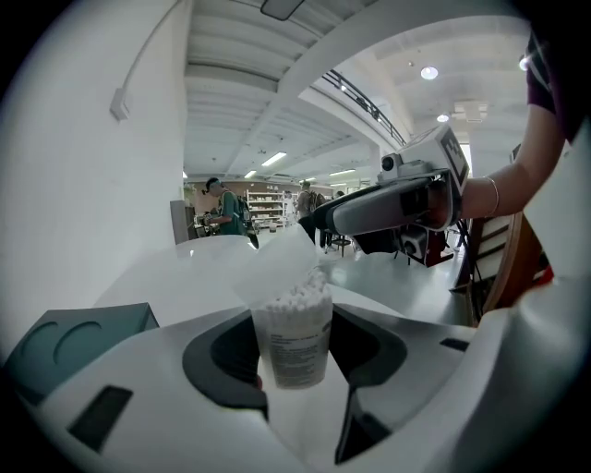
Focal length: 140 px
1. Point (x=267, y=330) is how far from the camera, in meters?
0.06
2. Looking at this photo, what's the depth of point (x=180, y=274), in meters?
0.35
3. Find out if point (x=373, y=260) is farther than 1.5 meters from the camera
yes
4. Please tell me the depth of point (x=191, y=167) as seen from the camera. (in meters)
3.44
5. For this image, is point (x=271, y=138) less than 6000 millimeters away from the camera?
yes
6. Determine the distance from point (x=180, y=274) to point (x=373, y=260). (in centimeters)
291
